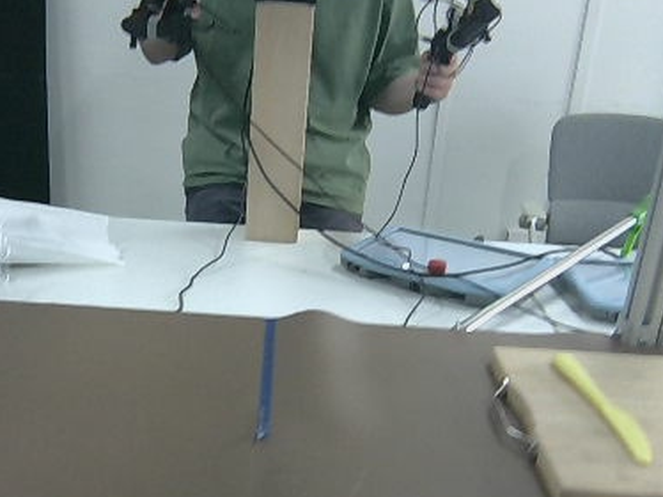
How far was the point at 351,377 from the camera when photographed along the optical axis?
87.8cm

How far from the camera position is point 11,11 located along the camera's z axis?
7.856 feet

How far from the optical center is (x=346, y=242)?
4.968 ft

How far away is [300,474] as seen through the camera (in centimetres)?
68.5

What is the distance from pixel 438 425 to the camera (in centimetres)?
78.7

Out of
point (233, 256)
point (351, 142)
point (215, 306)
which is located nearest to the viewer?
point (215, 306)

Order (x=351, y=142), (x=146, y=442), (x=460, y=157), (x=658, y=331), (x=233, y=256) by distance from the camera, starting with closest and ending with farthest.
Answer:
(x=146, y=442) → (x=658, y=331) → (x=233, y=256) → (x=351, y=142) → (x=460, y=157)

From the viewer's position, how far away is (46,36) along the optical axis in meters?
2.478

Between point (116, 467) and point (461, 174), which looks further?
point (461, 174)

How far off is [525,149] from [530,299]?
141.3 centimetres

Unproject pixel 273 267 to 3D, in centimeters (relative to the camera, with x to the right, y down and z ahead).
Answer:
(-9.9, 3.2, 141.3)

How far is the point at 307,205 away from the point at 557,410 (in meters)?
1.029

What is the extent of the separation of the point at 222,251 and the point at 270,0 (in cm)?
43.8

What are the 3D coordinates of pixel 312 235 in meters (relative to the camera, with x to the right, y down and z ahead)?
(-0.036, -0.025, 1.596)

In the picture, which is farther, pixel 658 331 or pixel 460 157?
pixel 460 157

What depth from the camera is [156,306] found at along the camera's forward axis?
120.8 centimetres

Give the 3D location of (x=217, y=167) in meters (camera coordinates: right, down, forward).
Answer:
(-0.234, -0.164, 1.685)

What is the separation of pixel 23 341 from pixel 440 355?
477 millimetres

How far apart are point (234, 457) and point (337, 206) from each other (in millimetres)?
1091

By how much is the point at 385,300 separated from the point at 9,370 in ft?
2.098

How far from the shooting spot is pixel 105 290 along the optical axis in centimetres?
124.8

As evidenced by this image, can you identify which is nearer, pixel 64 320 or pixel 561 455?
pixel 561 455

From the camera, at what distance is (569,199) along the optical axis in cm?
238.2
